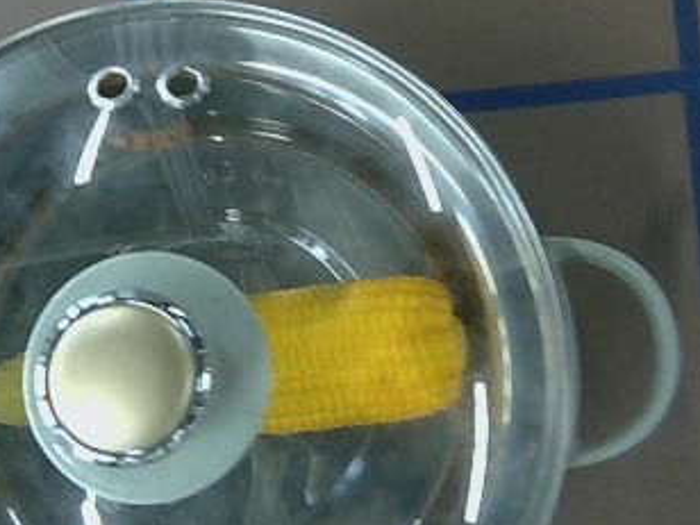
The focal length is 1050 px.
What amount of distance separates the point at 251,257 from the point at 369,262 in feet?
0.14

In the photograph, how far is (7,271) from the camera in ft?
1.15

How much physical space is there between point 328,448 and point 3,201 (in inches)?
5.69

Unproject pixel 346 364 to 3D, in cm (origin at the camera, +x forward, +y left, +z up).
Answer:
(34.5, 0.1, -3.3)

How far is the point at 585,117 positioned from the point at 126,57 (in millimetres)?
206

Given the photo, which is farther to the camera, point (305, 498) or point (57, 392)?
point (305, 498)

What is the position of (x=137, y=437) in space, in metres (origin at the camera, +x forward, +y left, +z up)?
(0.263, 0.053, -0.044)

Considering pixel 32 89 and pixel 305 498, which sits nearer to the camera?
pixel 32 89

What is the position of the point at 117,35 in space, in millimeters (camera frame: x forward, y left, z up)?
(321, 72, 71)

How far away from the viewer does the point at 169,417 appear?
266mm

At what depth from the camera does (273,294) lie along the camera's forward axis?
0.36 m

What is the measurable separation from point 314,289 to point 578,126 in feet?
0.49

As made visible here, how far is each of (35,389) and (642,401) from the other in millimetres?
257

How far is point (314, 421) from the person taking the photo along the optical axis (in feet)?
1.14

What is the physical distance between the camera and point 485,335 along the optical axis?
34.6 cm

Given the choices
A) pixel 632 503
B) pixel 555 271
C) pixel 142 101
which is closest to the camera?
pixel 555 271

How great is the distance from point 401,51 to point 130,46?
6.13 inches

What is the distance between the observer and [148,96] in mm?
336

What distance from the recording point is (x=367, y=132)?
0.33 m

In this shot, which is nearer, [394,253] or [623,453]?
[394,253]

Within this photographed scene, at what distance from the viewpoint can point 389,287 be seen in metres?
0.35

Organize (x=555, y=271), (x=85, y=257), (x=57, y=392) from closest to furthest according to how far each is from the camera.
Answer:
1. (x=57, y=392)
2. (x=555, y=271)
3. (x=85, y=257)

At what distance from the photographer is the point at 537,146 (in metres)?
0.44
